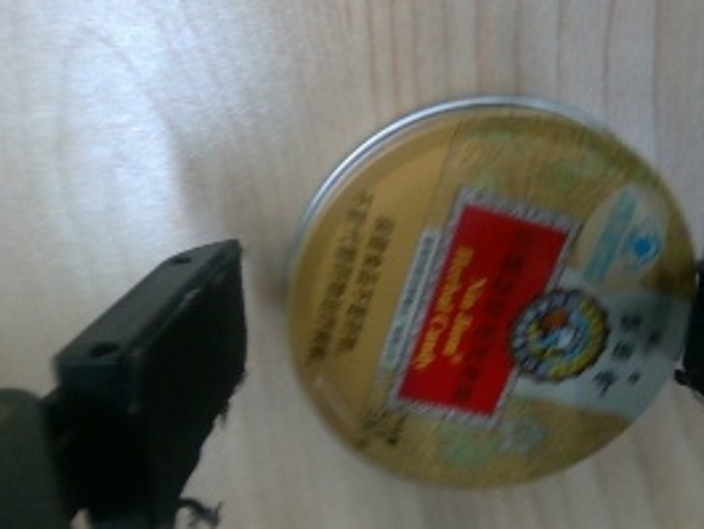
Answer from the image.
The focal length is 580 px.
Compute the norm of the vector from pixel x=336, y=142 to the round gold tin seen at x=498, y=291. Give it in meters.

~0.041 m

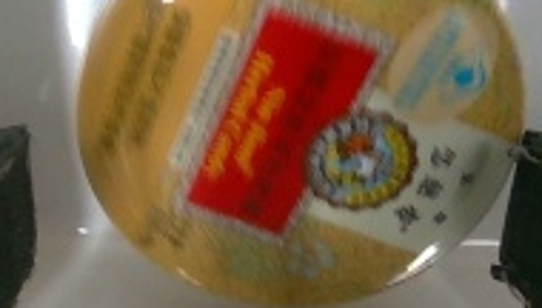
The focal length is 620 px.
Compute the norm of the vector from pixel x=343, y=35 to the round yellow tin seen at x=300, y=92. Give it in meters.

~0.010 m

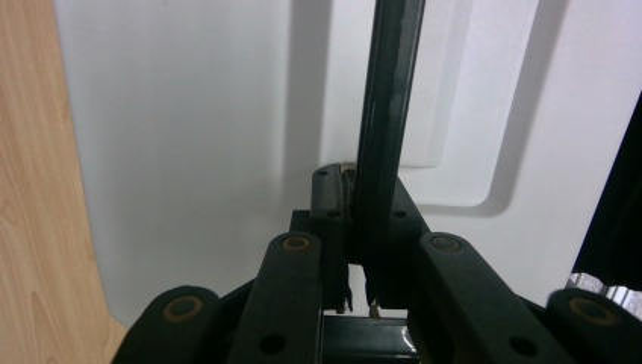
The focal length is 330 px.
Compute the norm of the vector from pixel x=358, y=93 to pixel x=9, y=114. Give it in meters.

~0.254 m

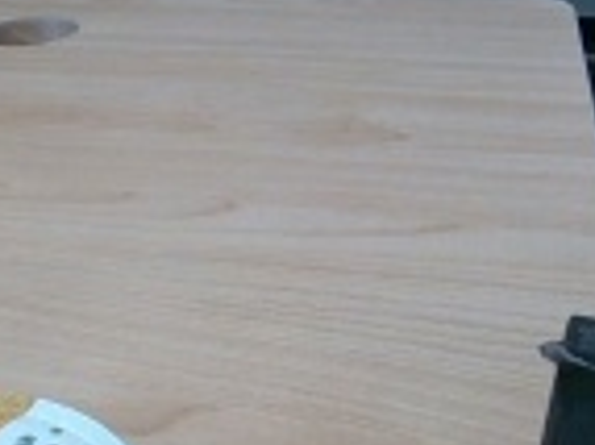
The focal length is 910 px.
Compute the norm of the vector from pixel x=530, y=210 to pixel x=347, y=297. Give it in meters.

~0.075 m

